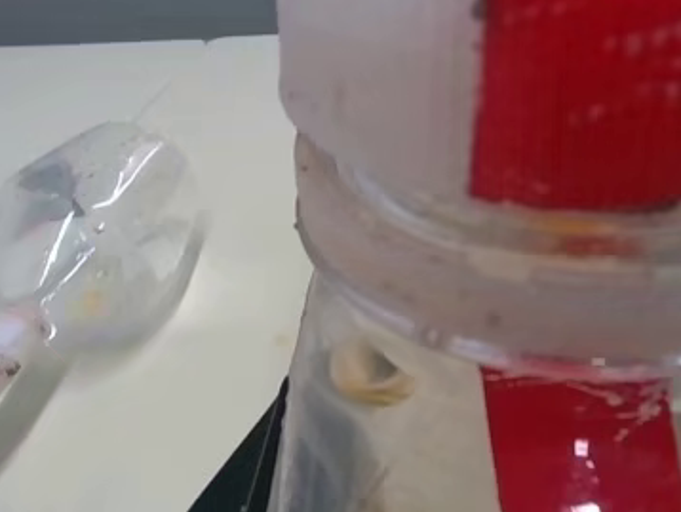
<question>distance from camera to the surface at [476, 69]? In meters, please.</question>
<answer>0.076 meters</answer>
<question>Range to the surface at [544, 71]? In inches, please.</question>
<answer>2.9 inches</answer>
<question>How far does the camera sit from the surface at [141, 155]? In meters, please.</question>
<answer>0.355 meters</answer>
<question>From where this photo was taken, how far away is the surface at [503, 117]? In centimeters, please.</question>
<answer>7.6 centimeters</answer>
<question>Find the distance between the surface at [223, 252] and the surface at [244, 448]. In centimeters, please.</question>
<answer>29.6 centimeters</answer>
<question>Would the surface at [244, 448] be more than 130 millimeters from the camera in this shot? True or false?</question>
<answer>false</answer>
